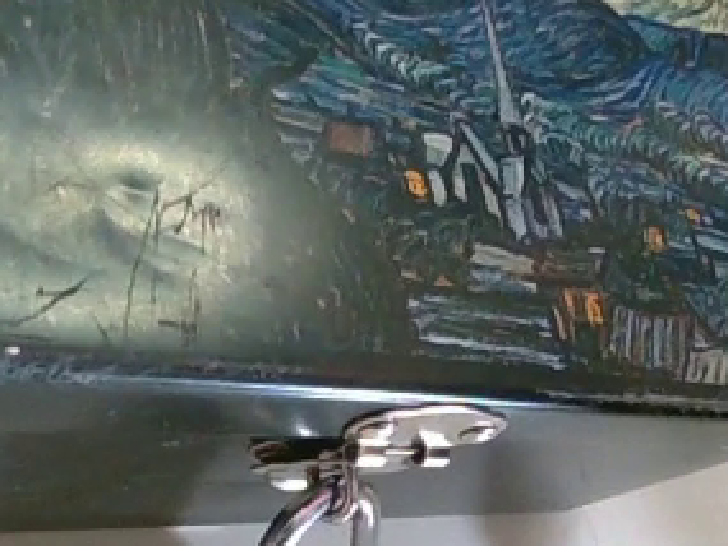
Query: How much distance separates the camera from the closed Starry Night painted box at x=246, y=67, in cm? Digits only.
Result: 11.4
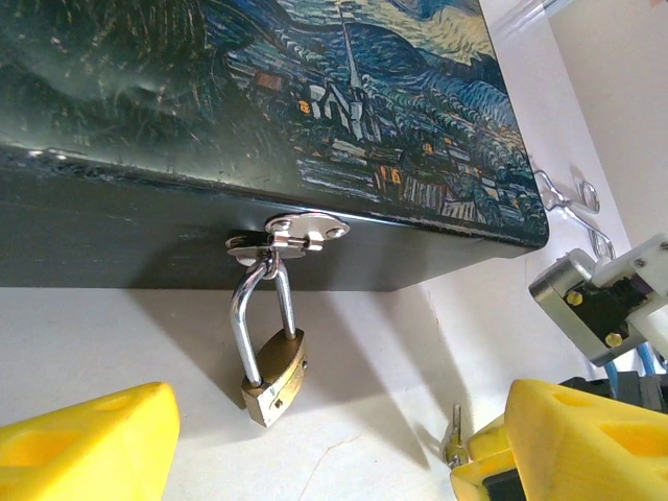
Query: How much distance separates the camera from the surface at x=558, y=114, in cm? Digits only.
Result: 52.3
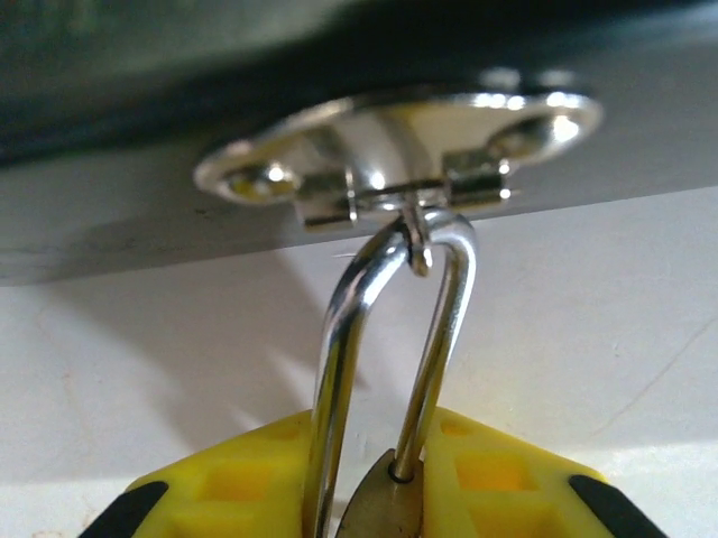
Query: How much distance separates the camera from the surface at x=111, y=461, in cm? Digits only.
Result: 11.5
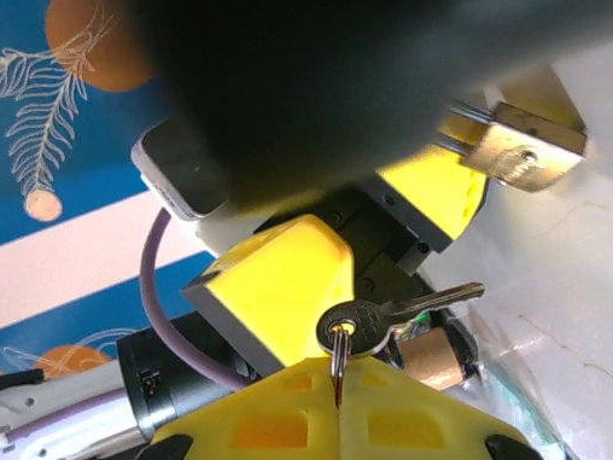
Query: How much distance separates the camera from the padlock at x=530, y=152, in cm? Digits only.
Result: 12.5
